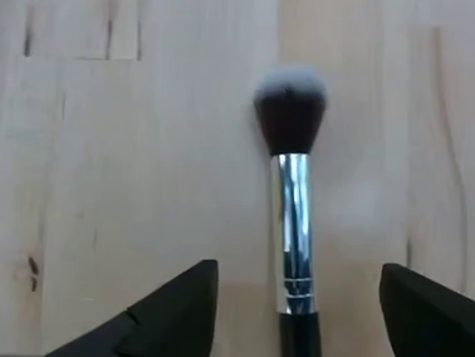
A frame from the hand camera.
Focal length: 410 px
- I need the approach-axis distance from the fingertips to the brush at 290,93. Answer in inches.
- 1.4in along the approach axis.
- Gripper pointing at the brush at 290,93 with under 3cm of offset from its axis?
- No.
